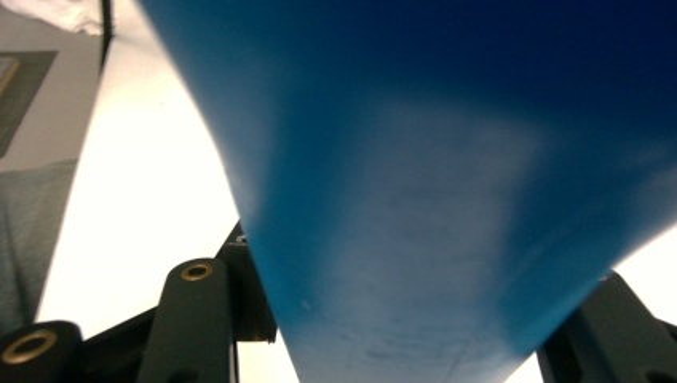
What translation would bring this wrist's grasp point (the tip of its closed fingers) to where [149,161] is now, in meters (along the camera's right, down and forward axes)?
(-0.166, -0.031, 0.176)

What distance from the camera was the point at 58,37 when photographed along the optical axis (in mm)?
1481

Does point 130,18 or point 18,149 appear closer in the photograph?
point 130,18

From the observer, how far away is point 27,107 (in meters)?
1.218

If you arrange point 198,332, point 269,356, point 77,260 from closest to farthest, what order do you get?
point 198,332
point 269,356
point 77,260

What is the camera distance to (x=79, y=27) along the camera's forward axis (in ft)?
4.580

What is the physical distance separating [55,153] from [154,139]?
1094 mm

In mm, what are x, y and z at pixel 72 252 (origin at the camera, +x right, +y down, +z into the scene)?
(-182, 42, 236)

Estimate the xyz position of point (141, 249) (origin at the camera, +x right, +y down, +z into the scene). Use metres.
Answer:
(-0.137, 0.041, 0.241)

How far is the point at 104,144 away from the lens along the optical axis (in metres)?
0.296

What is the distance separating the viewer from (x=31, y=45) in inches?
56.38

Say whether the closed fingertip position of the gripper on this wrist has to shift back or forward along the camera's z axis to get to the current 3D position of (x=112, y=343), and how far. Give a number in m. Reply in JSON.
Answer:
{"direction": "back", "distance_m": 0.047}

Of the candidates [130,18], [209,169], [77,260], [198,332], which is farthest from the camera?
[130,18]

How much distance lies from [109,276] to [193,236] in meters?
0.057

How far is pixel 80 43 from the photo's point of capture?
1467 mm

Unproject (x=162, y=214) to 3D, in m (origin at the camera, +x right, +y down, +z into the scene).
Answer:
(-0.132, 0.018, 0.259)

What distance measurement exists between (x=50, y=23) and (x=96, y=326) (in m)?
1.844

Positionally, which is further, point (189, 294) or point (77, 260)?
point (77, 260)

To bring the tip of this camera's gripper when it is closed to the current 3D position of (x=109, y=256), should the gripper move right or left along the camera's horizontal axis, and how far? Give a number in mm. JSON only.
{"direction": "left", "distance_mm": 165}

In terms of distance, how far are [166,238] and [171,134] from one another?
0.107 m

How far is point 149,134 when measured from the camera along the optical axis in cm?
30.6

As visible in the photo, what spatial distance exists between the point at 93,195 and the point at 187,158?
0.242 ft

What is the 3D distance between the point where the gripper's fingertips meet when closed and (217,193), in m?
0.192

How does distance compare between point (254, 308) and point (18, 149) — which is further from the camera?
point (18, 149)

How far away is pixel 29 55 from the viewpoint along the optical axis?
1393 millimetres

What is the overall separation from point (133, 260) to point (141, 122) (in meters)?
0.142

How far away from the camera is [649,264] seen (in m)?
0.264
